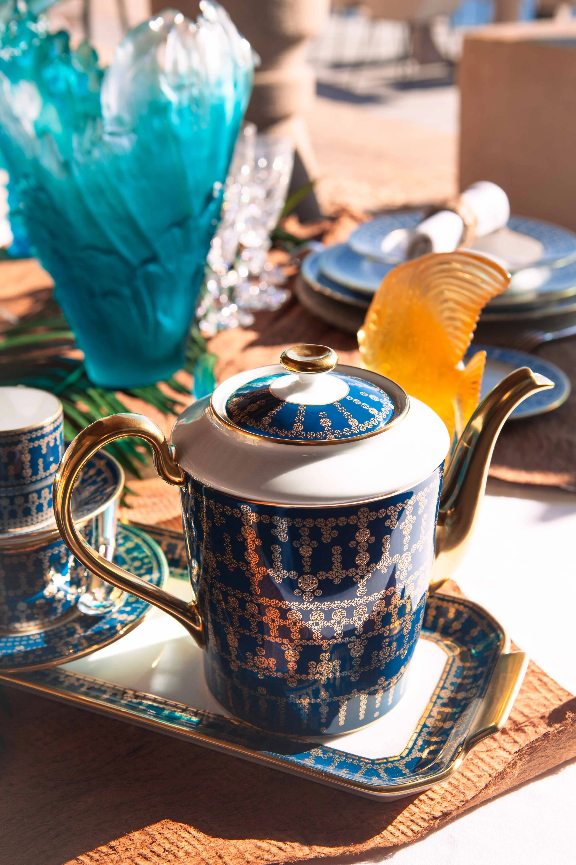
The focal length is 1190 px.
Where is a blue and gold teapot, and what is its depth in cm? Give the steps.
Pixel: (309, 532)
Endpoints: (212, 691), (395, 387)
Span in the image = √((395 − 212)² + (691 − 387)²) = 355 px
Real span ≈ 17.6 cm
Depth = focal length × real span / span in the image = 1190 × 17.6 / 355 = 59.0 cm
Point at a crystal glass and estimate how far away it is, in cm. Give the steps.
Pixel: (263, 223)
Endpoints: (253, 308), (272, 135)
Span in the image = √((272 − 253)² + (308 − 135)²) = 174 px
Real span ≈ 16.8 cm
Depth = focal length × real span / span in the image = 1190 × 16.8 / 174 = 114.9 cm
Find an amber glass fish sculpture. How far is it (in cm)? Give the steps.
Pixel: (433, 330)
Endpoints: (441, 252), (452, 438)
Span in the image = √((452 − 441)² + (438 − 252)²) = 186 px
Real span ≈ 11.0 cm
Depth = focal length × real span / span in the image = 1190 × 11.0 / 186 = 70.4 cm
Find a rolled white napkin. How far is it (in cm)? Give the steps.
Pixel: (454, 226)
Endpoints: (406, 252), (507, 195)
Span in the image = √((507 − 406)² + (252 − 195)²) = 116 px
Real span ≈ 9.3 cm
Depth = focal length × real span / span in the image = 1190 × 9.3 / 116 = 95.4 cm
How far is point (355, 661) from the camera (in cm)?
60.2
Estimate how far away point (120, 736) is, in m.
0.633
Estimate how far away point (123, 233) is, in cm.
91.8
